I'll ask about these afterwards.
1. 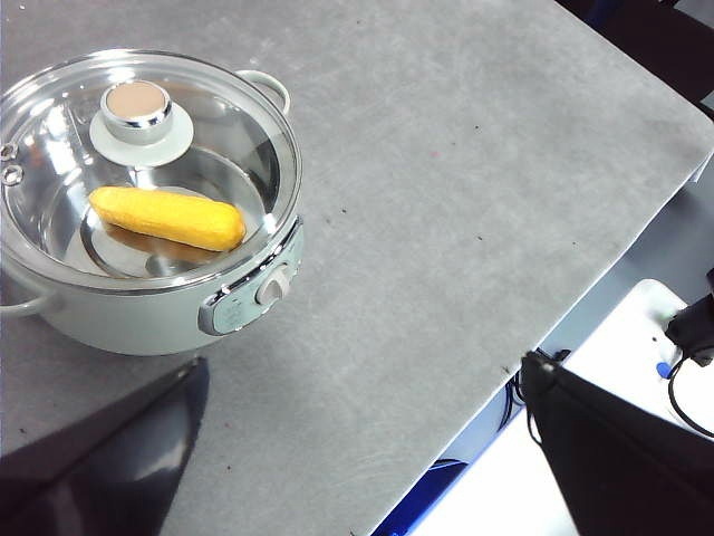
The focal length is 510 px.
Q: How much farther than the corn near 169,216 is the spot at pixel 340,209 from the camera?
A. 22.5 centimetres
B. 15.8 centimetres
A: B.
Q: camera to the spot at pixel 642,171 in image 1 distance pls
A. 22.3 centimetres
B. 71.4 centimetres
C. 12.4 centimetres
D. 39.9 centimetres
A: B.
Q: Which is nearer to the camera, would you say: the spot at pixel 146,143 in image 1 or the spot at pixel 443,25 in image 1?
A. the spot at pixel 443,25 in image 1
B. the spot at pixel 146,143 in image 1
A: B.
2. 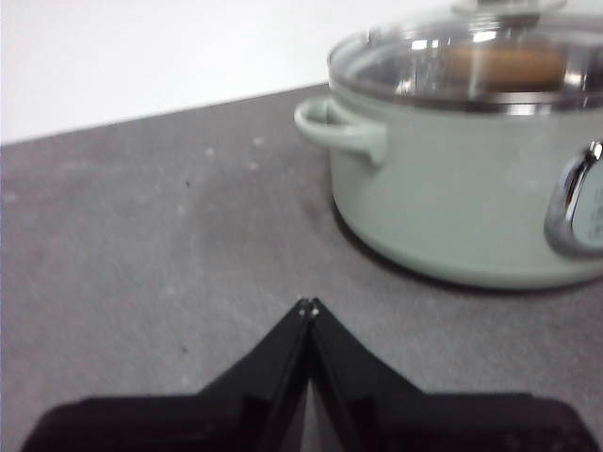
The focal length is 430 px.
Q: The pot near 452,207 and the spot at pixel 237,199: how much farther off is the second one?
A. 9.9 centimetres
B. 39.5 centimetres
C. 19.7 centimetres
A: C.
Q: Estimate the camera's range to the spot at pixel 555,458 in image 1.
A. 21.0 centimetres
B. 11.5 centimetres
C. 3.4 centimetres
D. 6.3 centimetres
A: B.
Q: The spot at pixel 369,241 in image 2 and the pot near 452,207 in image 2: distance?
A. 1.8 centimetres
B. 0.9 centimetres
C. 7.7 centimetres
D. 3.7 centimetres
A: C.
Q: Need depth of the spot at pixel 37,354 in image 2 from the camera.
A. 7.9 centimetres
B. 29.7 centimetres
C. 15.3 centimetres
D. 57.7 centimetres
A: B.
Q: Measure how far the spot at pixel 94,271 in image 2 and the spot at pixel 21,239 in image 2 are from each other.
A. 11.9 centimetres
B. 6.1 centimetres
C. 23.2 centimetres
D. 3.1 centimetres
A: A.
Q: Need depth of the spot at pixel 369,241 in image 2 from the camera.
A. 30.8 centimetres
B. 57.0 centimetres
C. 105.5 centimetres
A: A.
